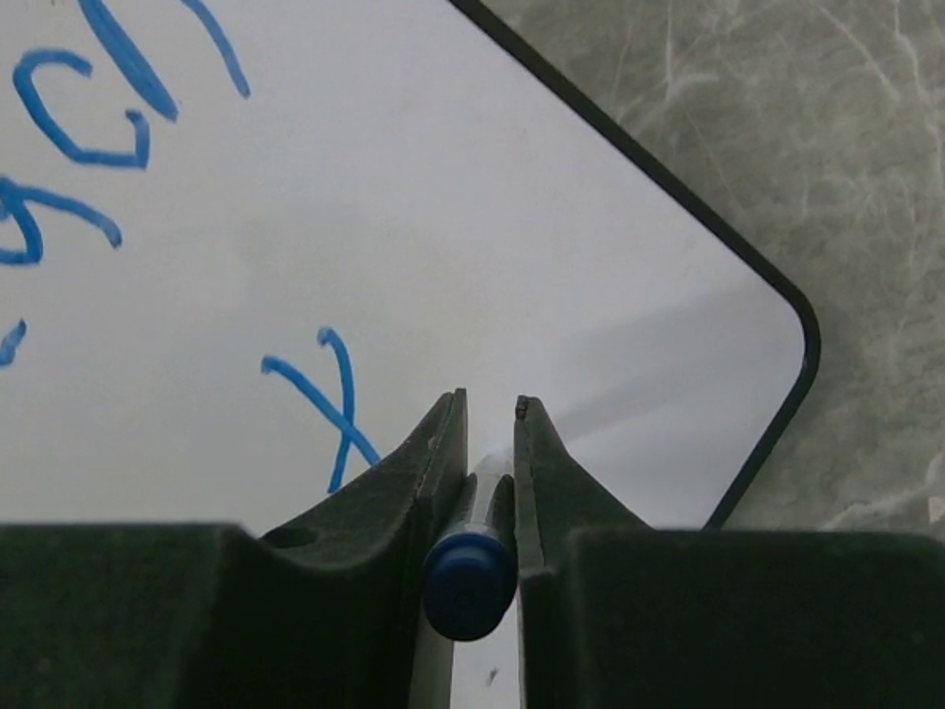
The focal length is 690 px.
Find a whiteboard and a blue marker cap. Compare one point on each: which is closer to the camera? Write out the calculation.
Whiteboard: at (227, 176), depth: about 17.6 cm
Blue marker cap: at (470, 565), depth: about 8.2 cm
Depths: 8.2 < 17.6
Closer to the camera: blue marker cap
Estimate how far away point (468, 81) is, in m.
0.184
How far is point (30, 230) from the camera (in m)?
0.169
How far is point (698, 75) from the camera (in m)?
0.304
